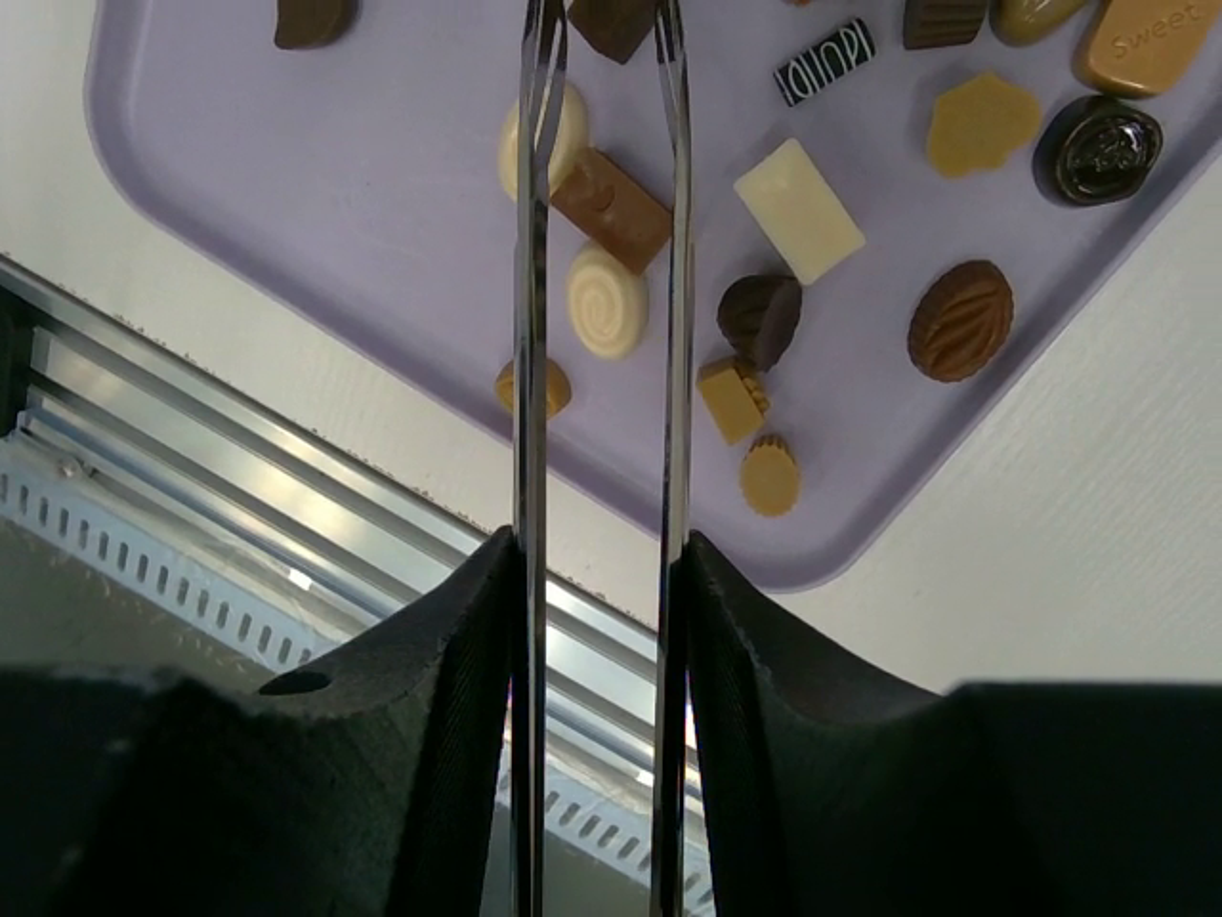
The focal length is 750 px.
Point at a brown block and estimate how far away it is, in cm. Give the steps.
Position in the image: (600, 195)
Endpoints: (570, 173), (661, 249)
Apparent size = √((661 - 570)² + (249 - 173)²) = 119 px
Physical size ≈ 3.5 cm
Distance from the camera = focal length × physical size / apparent size = 750 × 3.5 / 119 = 22.1 cm
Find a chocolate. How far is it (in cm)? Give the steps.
Position in the image: (1096, 153)
Endpoints: (1047, 131), (1144, 180)
Apparent size = √((1144 - 1047)² + (180 - 131)²) = 109 px
Physical size ≈ 2.7 cm
Distance from the camera = focal length × physical size / apparent size = 750 × 2.7 / 109 = 18.6 cm
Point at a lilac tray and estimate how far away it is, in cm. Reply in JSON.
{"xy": [333, 170], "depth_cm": 25.2}
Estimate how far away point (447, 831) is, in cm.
7.5
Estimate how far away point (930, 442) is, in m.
0.239
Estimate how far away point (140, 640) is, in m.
0.371
